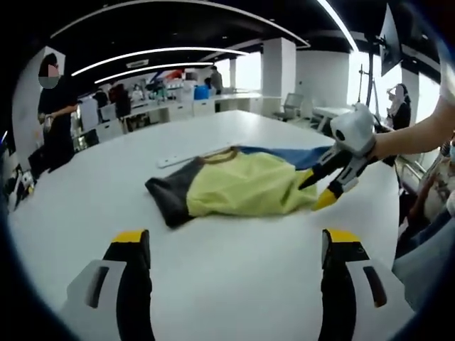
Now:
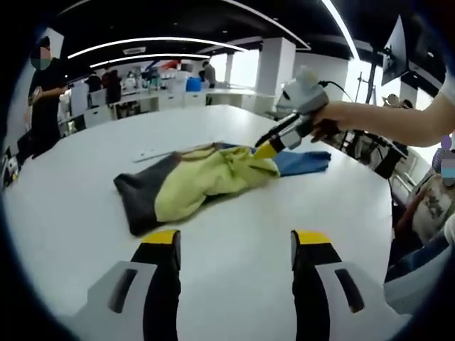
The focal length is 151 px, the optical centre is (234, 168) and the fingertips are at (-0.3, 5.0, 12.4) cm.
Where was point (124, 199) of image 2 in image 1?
[156, 199]
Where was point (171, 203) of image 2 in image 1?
[201, 201]
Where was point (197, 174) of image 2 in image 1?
[222, 175]
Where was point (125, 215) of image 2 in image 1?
[160, 213]
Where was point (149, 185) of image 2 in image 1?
[179, 186]
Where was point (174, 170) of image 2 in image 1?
[200, 172]
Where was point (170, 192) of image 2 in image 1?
[199, 191]
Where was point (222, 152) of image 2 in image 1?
[242, 154]
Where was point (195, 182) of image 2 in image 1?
[221, 182]
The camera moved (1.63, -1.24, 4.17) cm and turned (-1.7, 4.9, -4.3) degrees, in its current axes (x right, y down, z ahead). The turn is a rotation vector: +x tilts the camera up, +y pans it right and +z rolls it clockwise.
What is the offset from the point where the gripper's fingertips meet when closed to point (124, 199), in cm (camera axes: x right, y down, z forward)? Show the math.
Same point in image 1: (156, 199)
Lens distortion: too large to triangulate
Estimated depth ≈ 20.7 cm
Right of the camera ≈ -19.1 cm
Down from the camera ≈ 5.3 cm
Offset = (right, down, depth) - fingertips = (-19.1, 5.3, 20.7) - (-0.3, 5.0, 12.4) = (-18.8, 0.3, 8.3) cm
Between the fingers? no
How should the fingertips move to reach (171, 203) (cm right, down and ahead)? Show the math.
Same point in image 1: (201, 201)
Lens distortion: too large to triangulate
Estimated depth ≈ 22.3 cm
Right of the camera ≈ -10.0 cm
Down from the camera ≈ 5.6 cm
Offset = (right, down, depth) - fingertips = (-10.0, 5.6, 22.3) - (-0.3, 5.0, 12.4) = (-9.7, 0.6, 9.9) cm
Between the fingers? no
